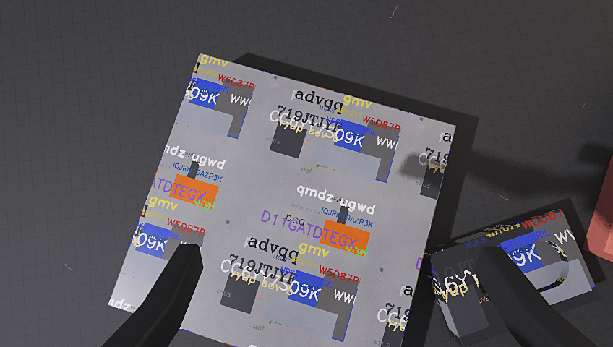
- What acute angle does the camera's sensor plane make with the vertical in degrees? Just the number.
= 82
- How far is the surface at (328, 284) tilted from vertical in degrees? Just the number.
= 90
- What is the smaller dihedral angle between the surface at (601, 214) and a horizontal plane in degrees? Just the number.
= 90
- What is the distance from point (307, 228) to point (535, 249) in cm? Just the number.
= 17
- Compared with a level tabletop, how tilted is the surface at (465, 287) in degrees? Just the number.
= 0
